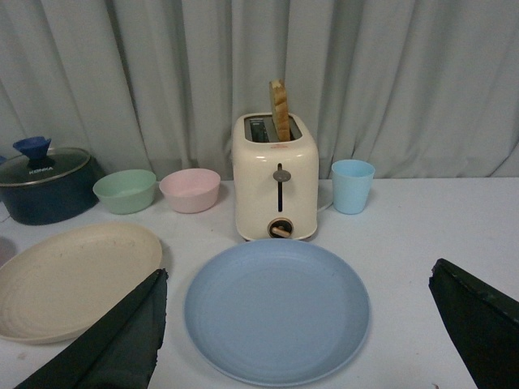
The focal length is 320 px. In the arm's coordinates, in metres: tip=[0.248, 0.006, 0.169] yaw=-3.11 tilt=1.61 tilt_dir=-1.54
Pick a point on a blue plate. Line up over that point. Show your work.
Blue plate: at (276, 309)
Spot straight below the gripper: below the picture
Offset right in the picture ≈ 0.004 m
Offset up in the picture ≈ 0.218 m
Picture right, in the arm's axes = (cos(yaw), sin(yaw)) = (cos(-3.11), sin(-3.11)) = (-1.000, -0.032)
Picture up, in the arm's axes = (-sin(yaw), cos(yaw)) = (0.032, -1.000)
Move = offset right · picture right + offset up · picture up = 0.004 · (-1.000, -0.032) + 0.218 · (0.032, -1.000) = (0.003, -0.218) m
Target = tip + move = (0.248, 0.006) + (0.003, -0.218) = (0.251, -0.212) m
Length of the move = √(0.003² + (-0.218)²) = 0.218 m
Lined up already (within 0.02 m)? 0.218 ≥ 0.02, so no
